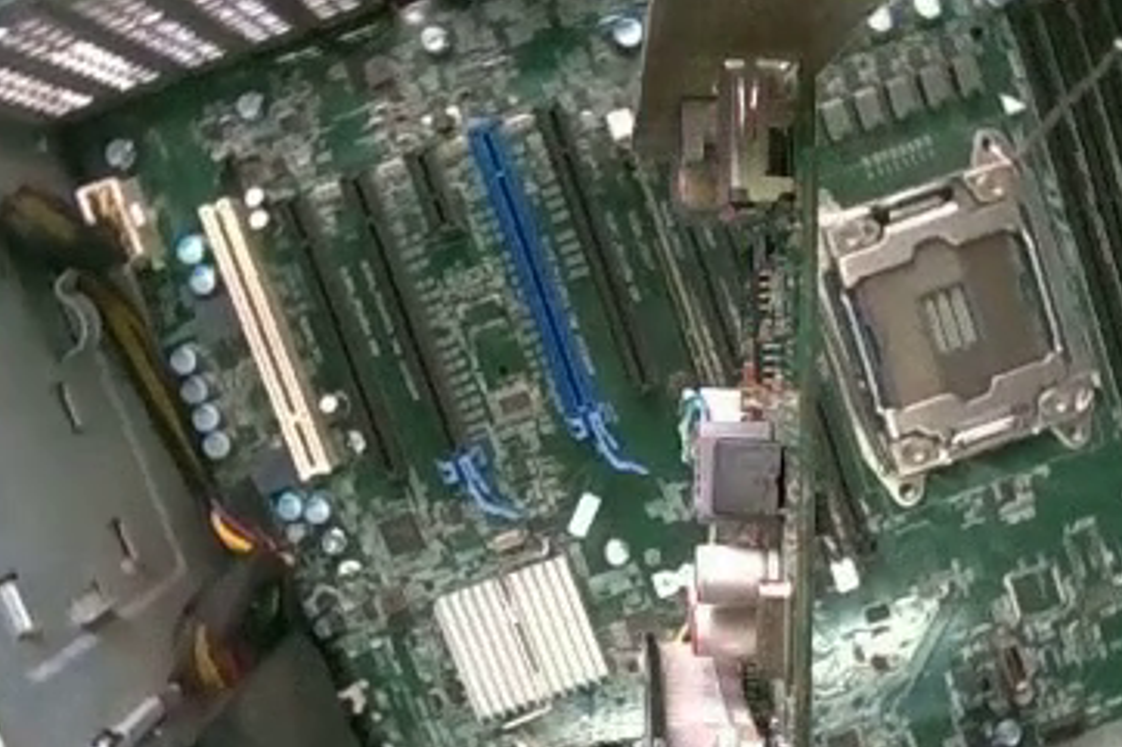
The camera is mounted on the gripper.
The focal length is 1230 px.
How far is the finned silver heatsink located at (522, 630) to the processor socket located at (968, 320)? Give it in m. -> About 0.168 m.
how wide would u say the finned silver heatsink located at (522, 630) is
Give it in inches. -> About 1.7 in.
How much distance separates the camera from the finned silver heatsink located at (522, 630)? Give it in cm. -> About 38.0 cm.
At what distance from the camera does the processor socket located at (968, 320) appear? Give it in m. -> The camera is 0.376 m from the processor socket located at (968, 320).
